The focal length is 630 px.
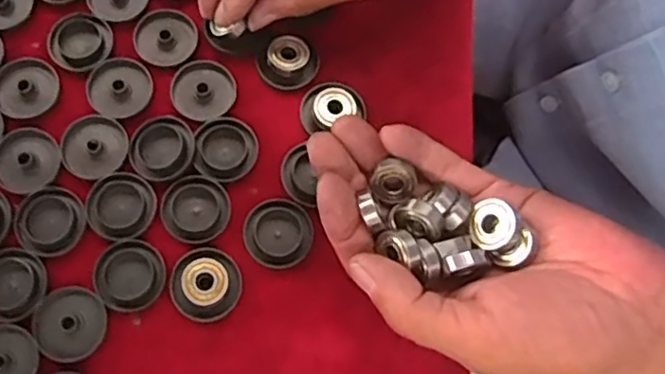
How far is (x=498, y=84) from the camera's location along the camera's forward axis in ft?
1.611

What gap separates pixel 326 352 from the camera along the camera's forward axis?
30.1cm

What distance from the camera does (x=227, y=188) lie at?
0.310 m

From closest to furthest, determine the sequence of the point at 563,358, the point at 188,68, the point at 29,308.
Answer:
1. the point at 563,358
2. the point at 29,308
3. the point at 188,68

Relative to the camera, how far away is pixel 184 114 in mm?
316

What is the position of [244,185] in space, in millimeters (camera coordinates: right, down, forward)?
(-44, -1, 312)

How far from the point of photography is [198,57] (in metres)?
0.325

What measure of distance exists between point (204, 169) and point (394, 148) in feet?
0.308

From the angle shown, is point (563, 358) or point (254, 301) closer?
point (563, 358)

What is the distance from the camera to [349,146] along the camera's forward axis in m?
0.284

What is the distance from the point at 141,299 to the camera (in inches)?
11.33

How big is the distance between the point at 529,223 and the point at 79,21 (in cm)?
24.5

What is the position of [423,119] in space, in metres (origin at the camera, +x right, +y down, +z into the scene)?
(0.047, -0.035, 0.334)

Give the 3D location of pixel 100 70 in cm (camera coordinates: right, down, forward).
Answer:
(-12.1, -6.1, 31.5)

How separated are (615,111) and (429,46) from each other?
0.339ft

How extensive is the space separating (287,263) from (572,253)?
4.84 inches

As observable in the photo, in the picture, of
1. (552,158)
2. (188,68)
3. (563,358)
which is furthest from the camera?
(552,158)

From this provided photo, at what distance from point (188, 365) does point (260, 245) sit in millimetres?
65

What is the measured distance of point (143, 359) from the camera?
0.931ft

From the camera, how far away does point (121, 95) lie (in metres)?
0.313

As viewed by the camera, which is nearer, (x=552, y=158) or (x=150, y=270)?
(x=150, y=270)

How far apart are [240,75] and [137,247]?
0.104m

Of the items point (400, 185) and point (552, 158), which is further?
point (552, 158)
